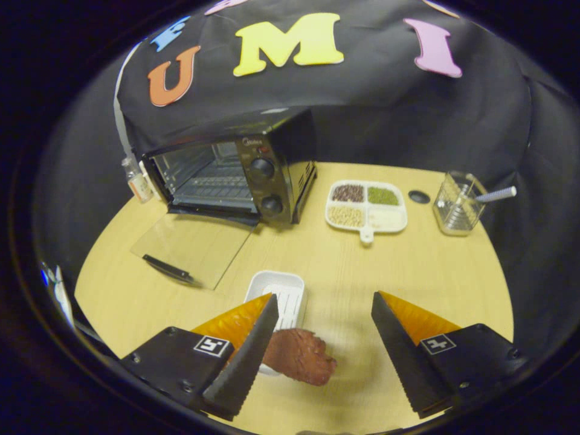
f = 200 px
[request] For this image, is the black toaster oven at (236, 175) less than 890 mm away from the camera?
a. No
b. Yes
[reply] b. Yes
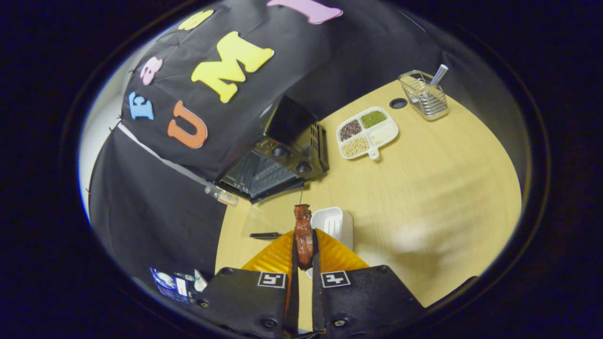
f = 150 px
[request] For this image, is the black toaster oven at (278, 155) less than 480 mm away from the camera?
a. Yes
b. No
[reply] a. Yes
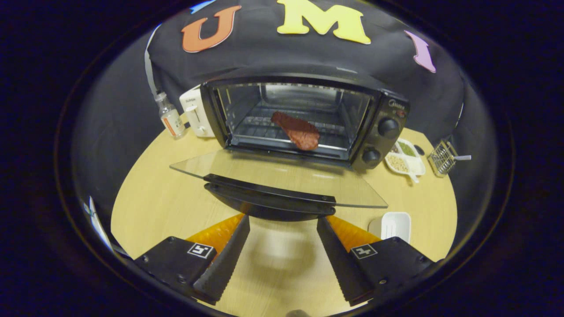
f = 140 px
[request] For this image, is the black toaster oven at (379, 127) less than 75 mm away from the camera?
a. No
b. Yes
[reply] a. No
